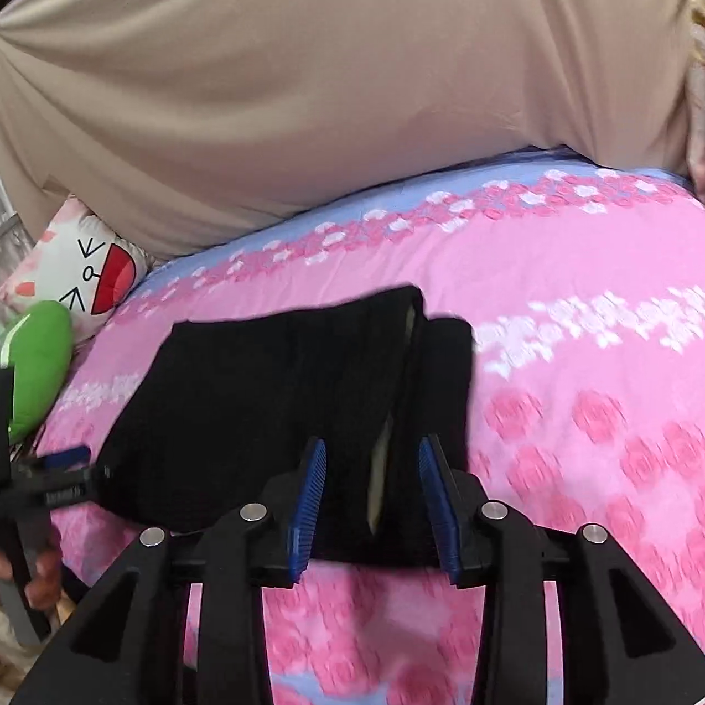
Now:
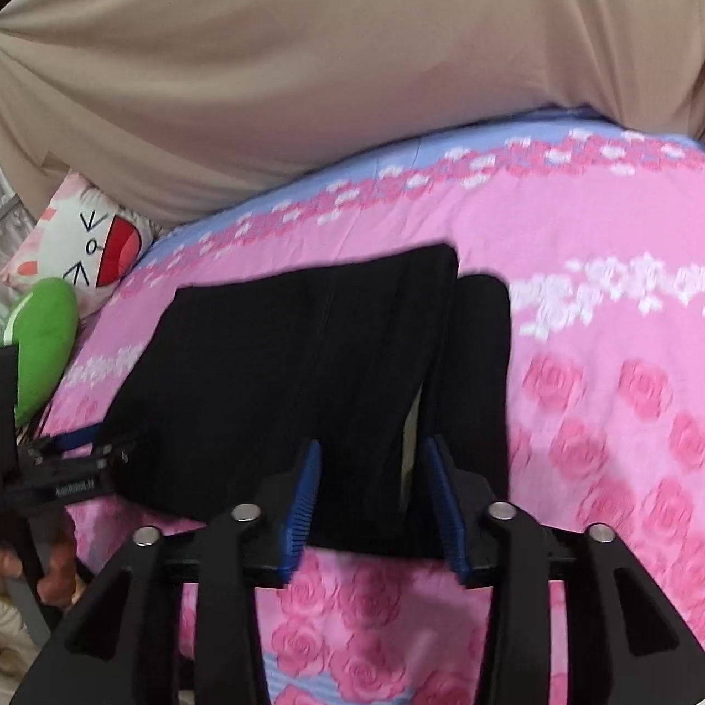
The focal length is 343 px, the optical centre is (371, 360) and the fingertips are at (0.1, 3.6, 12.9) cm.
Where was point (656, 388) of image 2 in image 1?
[609, 415]
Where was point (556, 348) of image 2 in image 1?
[517, 383]
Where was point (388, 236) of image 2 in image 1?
[371, 278]
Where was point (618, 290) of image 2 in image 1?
[578, 327]
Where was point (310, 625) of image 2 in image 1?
[294, 627]
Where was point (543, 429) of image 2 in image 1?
[501, 455]
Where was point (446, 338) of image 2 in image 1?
[416, 376]
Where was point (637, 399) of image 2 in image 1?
[591, 425]
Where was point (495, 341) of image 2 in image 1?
[459, 378]
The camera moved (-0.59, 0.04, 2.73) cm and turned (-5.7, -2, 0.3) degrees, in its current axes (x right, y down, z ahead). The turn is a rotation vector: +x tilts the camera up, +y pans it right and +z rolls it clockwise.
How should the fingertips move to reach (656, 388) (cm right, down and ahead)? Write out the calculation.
Same point in image 1: (609, 415)
Lens distortion: too large to triangulate
Estimated depth ≈ 14.1 cm
Right of the camera ≈ 15.9 cm
Down from the camera ≈ 1.5 cm
From the fingertips = (right, down, depth) − fingertips = (15.9, 1.5, 14.1) − (0.1, 3.6, 12.9) = (15.8, -2.1, 1.2) cm
Between the fingers? no
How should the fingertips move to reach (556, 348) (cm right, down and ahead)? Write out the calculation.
Same point in image 1: (517, 383)
Lens distortion: too large to triangulate
Estimated depth ≈ 18.4 cm
Right of the camera ≈ 11.1 cm
Down from the camera ≈ -0.7 cm
From the fingertips = (right, down, depth) − fingertips = (11.1, -0.7, 18.4) − (0.1, 3.6, 12.9) = (11.0, -4.3, 5.5) cm
Between the fingers? no
